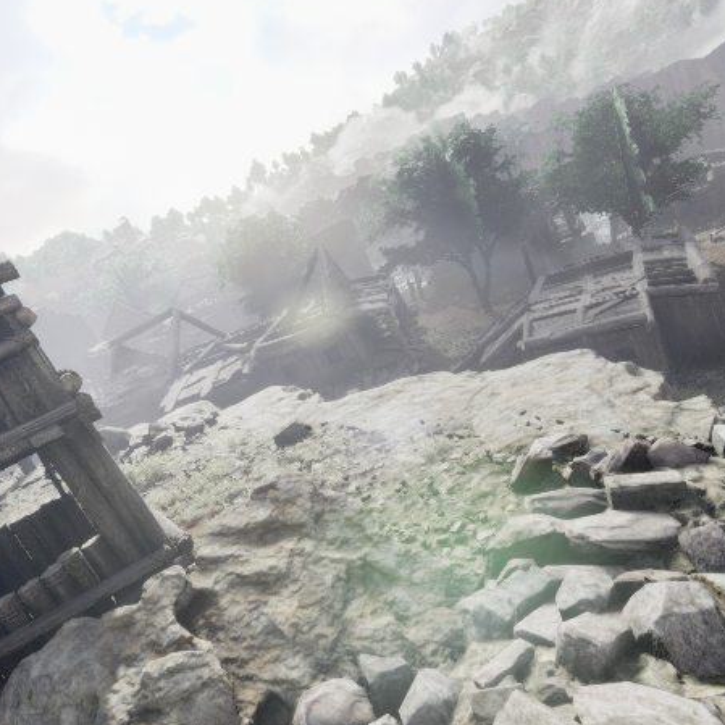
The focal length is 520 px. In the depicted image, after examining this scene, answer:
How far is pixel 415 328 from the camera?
29.2 meters

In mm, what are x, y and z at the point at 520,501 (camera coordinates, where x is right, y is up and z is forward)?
(1855, -1643, 6133)

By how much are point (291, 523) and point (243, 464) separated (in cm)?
535

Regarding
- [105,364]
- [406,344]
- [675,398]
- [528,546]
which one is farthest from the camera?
[105,364]

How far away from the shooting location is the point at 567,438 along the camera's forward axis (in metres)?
6.61

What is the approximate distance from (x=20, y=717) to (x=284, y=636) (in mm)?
3007

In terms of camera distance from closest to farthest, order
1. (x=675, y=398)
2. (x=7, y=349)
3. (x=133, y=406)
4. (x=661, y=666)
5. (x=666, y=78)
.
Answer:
(x=661, y=666) < (x=7, y=349) < (x=675, y=398) < (x=133, y=406) < (x=666, y=78)

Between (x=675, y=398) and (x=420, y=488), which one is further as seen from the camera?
(x=675, y=398)

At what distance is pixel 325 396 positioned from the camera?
80.6 ft

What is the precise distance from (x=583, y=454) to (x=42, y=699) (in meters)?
6.53

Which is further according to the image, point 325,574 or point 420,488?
point 420,488

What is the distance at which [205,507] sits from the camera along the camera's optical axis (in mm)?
9321

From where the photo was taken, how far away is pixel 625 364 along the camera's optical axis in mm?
8422

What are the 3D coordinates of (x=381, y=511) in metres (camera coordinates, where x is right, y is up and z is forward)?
(0.26, -2.03, 7.02)

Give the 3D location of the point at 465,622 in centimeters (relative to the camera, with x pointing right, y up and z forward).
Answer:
(87, -220, 437)

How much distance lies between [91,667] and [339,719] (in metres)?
2.88

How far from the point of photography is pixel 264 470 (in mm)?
9869

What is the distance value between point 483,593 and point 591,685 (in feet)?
4.16

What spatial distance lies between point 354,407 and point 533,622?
7.68 meters

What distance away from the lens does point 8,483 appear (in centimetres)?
1722

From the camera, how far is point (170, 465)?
40.3 feet

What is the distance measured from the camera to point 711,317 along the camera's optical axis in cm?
2033

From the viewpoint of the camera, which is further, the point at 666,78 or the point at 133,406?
the point at 666,78
